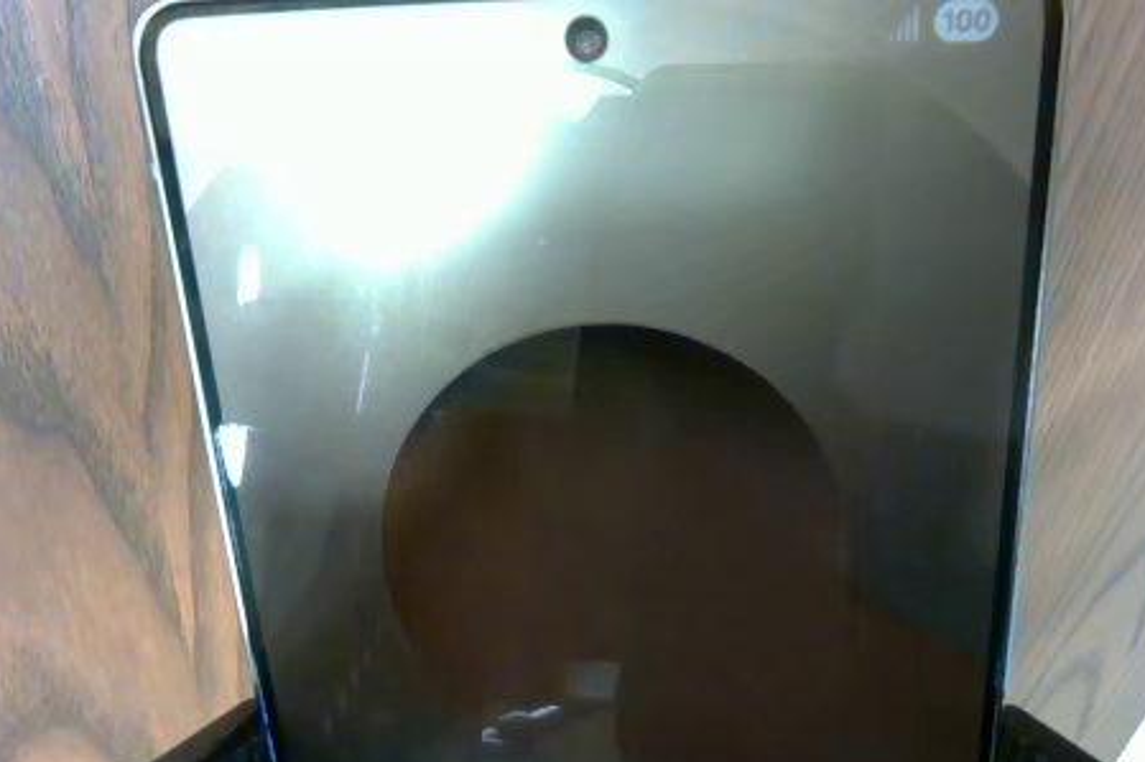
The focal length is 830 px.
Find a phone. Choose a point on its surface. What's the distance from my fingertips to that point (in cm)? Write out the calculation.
Where the fingertips would meet: at (644, 753), depth ≈ 9.5 cm
Phone: at (608, 243), depth ≈ 7.3 cm
Forward = object depth − fingertip depth = 7.3 − 9.5 = -2.2 cm
Right of the fingertips ≈ -0.3 cm
Down from the fingertips ≈ -5.3 cm
Distance = √(forward² + right² + down²) = √((-2.2)² + (-0.3)² + (-5.3)²) = 5.7 cm
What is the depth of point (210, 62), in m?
0.068
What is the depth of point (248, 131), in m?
0.070
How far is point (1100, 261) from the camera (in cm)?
29.2
